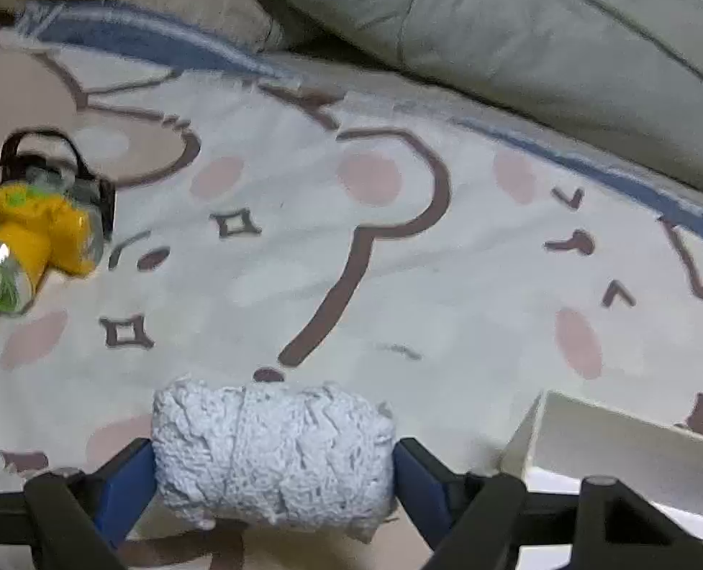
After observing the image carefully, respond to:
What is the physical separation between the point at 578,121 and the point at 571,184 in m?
0.183

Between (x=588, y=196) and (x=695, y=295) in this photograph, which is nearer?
(x=695, y=295)

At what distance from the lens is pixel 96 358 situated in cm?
24.0

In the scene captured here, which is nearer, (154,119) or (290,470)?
(290,470)

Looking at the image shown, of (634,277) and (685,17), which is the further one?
(685,17)

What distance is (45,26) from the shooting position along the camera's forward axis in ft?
1.593

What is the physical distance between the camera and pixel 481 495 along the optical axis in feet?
0.283

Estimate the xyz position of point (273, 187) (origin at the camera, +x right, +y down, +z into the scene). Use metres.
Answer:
(-0.050, -0.064, 0.348)

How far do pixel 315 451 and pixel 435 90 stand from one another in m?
0.499

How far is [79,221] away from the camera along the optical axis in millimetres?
269

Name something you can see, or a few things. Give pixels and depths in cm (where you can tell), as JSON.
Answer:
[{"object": "white box", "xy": [664, 450], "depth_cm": 19.8}, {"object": "lace roll", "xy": [272, 453]}]

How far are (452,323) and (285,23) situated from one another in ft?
1.479

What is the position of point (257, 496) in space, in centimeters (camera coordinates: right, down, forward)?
(-2.2, 5.1, 12.0)

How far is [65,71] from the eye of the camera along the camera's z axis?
1.421 feet

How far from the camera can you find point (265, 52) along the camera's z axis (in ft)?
1.904

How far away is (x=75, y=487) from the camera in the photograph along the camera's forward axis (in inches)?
3.39

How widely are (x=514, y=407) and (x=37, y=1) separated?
2.195ft

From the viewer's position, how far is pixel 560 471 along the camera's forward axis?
0.723ft
